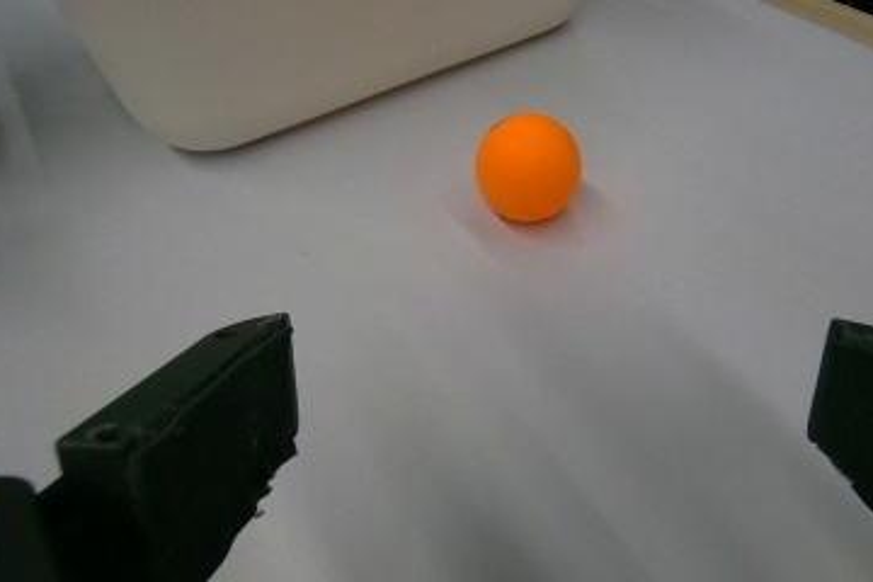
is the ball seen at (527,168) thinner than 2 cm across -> No
